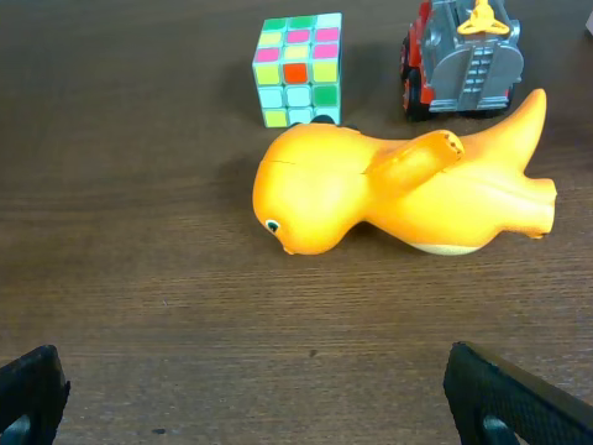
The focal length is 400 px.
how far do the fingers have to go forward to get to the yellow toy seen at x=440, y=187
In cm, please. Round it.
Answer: 10cm.
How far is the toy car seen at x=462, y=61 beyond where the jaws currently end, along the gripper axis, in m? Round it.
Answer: 0.17m.
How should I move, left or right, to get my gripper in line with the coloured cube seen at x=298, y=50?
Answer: Right.
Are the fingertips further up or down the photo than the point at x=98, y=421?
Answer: Up.
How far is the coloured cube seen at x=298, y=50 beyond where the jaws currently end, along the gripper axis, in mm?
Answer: 215mm.
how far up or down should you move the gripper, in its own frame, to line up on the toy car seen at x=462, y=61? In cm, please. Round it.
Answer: Up 6cm.
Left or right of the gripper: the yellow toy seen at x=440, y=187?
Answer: Right.
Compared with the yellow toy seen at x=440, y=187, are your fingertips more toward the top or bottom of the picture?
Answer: Bottom.
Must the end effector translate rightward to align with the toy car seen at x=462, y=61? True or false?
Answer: True.
